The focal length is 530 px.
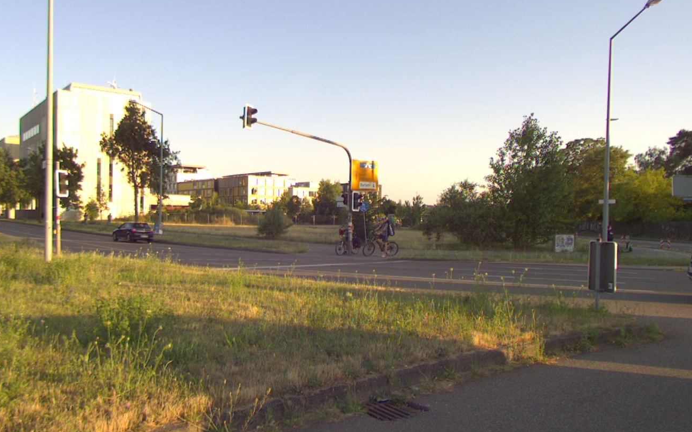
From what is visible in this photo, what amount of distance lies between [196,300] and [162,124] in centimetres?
3524

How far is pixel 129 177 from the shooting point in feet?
143

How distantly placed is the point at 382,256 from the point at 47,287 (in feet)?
61.5

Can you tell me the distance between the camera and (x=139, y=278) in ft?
34.3

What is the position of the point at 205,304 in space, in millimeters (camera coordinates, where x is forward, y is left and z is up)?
(7809, 2124, -1284)

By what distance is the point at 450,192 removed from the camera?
32.5m

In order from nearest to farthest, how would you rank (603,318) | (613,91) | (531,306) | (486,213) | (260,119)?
1. (603,318)
2. (531,306)
3. (260,119)
4. (613,91)
5. (486,213)

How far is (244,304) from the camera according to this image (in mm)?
7834

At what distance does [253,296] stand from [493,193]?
85.7 ft

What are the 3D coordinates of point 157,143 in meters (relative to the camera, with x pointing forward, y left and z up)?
(43.75, 16.07, 5.96)

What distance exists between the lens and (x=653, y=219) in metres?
70.4

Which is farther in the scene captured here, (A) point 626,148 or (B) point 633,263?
(A) point 626,148

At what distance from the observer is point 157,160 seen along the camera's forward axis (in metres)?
44.3

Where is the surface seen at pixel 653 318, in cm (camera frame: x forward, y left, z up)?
(891, -479, -156)

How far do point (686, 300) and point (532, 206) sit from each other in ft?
68.1

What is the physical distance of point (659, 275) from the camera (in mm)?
17583

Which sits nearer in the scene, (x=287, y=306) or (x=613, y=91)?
(x=287, y=306)

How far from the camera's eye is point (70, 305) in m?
7.16

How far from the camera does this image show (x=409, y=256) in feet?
80.1

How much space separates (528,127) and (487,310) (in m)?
26.8

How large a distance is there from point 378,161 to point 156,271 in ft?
56.8

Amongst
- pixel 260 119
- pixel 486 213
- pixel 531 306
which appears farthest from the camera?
pixel 486 213

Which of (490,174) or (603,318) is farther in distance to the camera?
(490,174)
